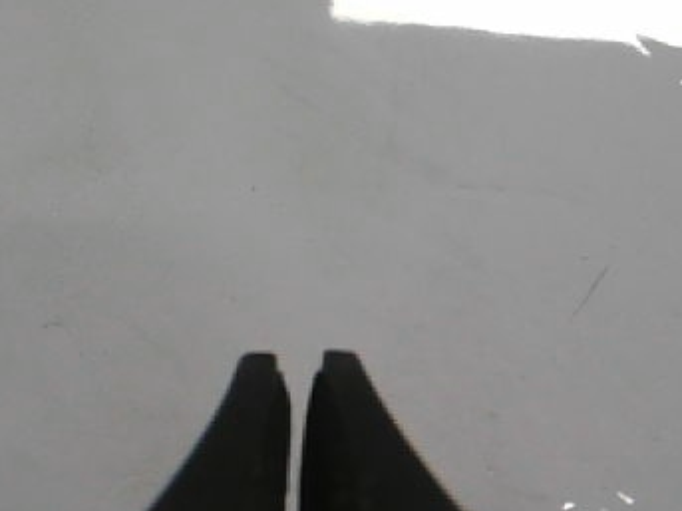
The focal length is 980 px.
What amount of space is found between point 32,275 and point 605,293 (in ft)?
0.46

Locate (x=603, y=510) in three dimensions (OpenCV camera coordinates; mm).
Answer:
(61, 59, 241)

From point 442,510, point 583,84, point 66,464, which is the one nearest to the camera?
point 442,510

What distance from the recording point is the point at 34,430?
0.23m

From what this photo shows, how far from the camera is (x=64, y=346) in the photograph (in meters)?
0.23

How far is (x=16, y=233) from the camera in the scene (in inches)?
9.28

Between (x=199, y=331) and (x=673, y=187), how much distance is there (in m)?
0.12

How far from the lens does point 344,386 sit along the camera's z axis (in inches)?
4.12

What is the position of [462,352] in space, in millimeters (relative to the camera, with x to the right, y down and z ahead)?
(29, 23, 243)

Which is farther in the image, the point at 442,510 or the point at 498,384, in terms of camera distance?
the point at 498,384

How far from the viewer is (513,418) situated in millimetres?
242

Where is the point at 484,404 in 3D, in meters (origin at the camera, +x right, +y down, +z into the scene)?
(0.034, 0.035, 0.242)

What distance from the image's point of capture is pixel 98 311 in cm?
23.6

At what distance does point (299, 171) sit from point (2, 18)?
8.5 cm

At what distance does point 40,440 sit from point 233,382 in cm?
14.4

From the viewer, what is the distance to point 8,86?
24.1 centimetres

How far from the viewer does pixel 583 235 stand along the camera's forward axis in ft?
0.82

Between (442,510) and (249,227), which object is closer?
(442,510)

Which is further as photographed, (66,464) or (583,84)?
(583,84)

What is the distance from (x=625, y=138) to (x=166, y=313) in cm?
12.5

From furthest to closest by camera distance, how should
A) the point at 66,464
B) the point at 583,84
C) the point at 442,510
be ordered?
the point at 583,84, the point at 66,464, the point at 442,510

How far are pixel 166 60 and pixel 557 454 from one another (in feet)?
0.45

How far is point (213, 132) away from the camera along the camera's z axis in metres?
0.24
